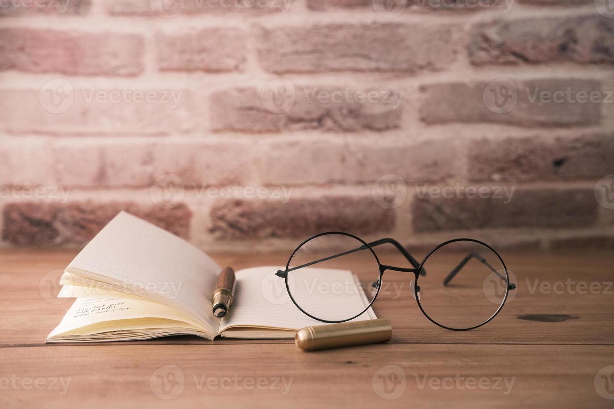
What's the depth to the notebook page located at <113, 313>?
I'd estimate 13 in.
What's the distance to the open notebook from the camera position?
Depth: 13 in.
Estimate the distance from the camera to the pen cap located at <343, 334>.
Looks like 13 in.
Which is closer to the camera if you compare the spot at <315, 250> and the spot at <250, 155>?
the spot at <315, 250>
